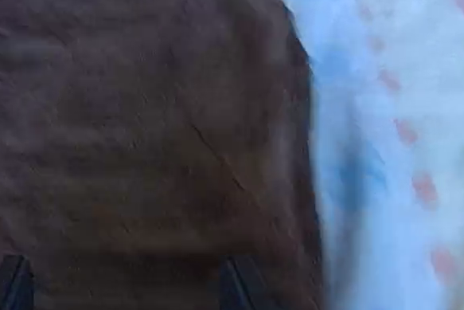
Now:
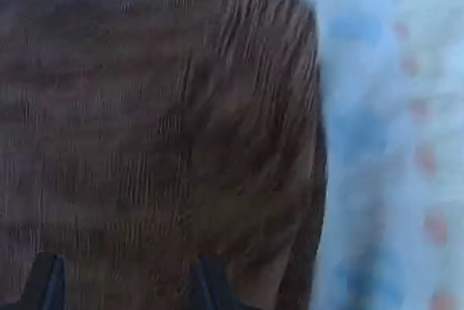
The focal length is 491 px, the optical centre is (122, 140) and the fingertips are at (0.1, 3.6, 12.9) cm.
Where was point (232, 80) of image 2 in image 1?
[214, 18]
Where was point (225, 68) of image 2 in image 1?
[206, 9]
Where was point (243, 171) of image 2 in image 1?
[239, 92]
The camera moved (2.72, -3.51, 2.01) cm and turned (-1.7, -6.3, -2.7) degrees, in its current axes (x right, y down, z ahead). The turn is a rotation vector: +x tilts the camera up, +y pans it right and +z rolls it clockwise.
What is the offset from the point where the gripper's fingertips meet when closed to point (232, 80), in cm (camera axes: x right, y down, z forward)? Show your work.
Same point in image 1: (214, 18)
Lens distortion: small
Corrected for the turn = (214, 18) rotated by (1.7, 6.3, 2.7) degrees = (279, 5)
Shift in y = 5 - 80 = -75 px
Pixels from centre = 5 - 140 = -135 px
Depth = (focal length × move down - pixels from centre × move ahead) / shift = (491 × (-3.51) - (-135) × 2.01) / (-75) = (-1723.41 - (-271.35)) / (-75) = -1452.06 / (-75) = 19.4 cm
Right of the camera = (x - centre x) × depth / focal length = (232 - 122) × 19.4 / 491 = 4.3 cm
Down from the camera = (y - centre y) × depth / focal length = (80 - 140) × 19.4 / 491 = -2.4 cm
From the fingertips = (right, down, depth) - fingertips = (4.3, -2.4, 19.4) - (0.1, 3.6, 12.9) = (4.2, -6.0, 6.5) cm
If I closed now, would that point be between the fingertips? no
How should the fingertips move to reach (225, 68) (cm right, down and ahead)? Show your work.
Same point in image 1: (206, 9)
Lens distortion: small
Corrected for the turn = (206, 9) rotated by (1.7, 6.3, 2.7) degrees = (271, -5)
Shift in y = -5 - 68 = -73 px
Pixels from centre = -5 - 140 = -145 px
Depth = (focal length × move down - pixels from centre × move ahead) / shift = (491 × (-3.51) - (-145) × 2.01) / (-73) = (-1723.41 - (-291.45)) / (-73) = -1431.96 / (-73) = 19.6 cm
Right of the camera ≈ 4.2 cm
Down from the camera ≈ -3.0 cm
From the fingertips = (right, down, depth) - fingertips = (4.2, -3.0, 19.6) - (0.1, 3.6, 12.9) = (4.1, -6.6, 6.7) cm
If I closed now, would that point be between the fingertips? no
